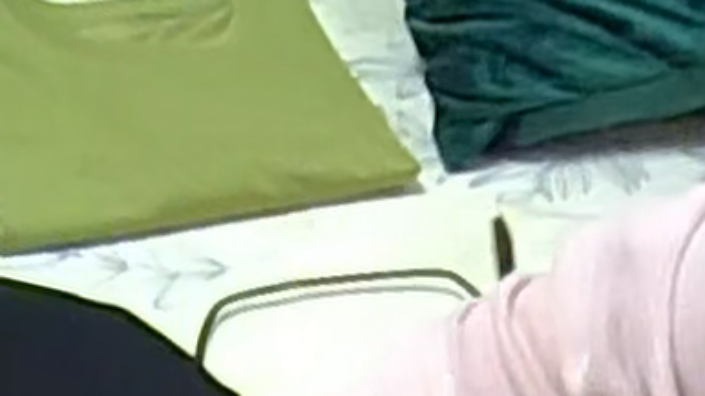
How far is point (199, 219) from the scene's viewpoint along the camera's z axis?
2.850 ft

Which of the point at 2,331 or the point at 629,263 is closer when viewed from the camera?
the point at 629,263

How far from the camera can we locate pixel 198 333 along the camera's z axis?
0.81 meters

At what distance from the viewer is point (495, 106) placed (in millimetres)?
949

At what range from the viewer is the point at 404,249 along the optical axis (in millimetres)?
864

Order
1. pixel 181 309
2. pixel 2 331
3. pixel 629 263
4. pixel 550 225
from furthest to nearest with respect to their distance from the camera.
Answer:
pixel 550 225, pixel 181 309, pixel 2 331, pixel 629 263

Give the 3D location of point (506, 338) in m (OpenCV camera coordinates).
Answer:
(0.045, 0.041, 0.416)

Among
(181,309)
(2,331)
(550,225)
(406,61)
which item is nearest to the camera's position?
(2,331)

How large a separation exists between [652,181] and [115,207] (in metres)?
0.37

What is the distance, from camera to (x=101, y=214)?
2.828 feet

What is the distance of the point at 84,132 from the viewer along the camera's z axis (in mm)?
907

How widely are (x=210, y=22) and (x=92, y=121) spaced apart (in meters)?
0.17

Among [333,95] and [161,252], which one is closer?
[161,252]

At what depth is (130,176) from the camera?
88.1 centimetres

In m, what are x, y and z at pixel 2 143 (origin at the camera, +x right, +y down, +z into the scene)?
(-0.222, -0.035, 0.894)

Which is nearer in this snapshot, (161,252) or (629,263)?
(629,263)

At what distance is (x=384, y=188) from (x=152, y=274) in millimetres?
169

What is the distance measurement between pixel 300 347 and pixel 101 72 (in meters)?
0.27

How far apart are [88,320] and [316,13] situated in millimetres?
537

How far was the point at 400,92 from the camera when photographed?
1.03 m

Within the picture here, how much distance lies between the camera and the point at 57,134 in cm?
89.8

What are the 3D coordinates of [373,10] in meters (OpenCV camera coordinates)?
(0.016, -0.148, 1.111)

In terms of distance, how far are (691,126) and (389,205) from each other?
0.803ft
